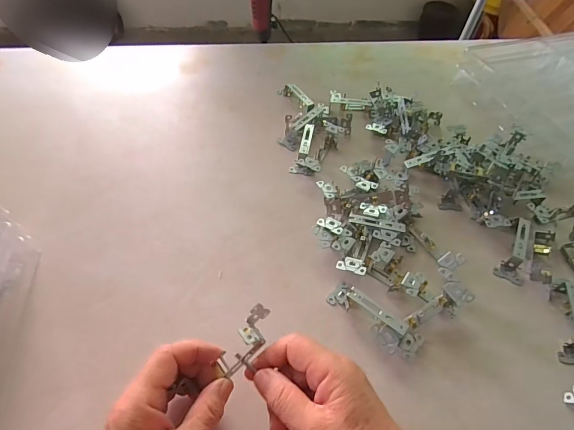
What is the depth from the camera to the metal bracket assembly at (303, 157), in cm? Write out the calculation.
Edges: (313, 124), (295, 173)
Actual size across the view ≈ 7.8 cm
Apparent size = sqrt((313 - 295)^2 + (173 - 124)^2) = 52 px
Focal length ≈ 360 px
Depth = focal length * actual size / apparent size = 360 * 7.8 / 52 = 54.0 cm
